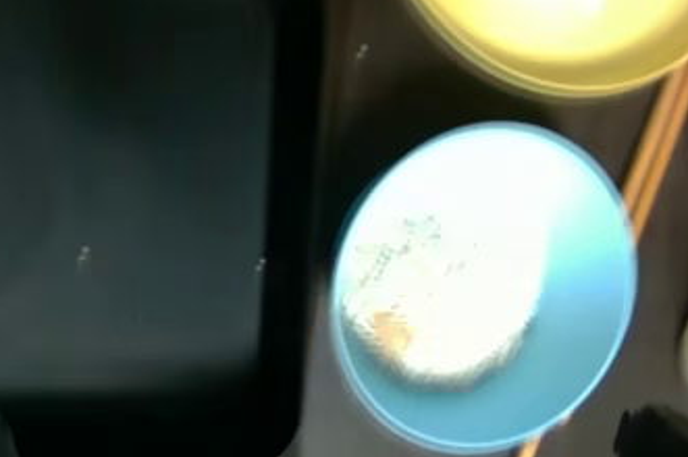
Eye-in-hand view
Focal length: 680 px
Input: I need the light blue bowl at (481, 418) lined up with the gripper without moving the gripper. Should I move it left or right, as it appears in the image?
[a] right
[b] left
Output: [b] left
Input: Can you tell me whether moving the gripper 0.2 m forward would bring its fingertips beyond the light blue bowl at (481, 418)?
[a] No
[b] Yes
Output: [b] Yes
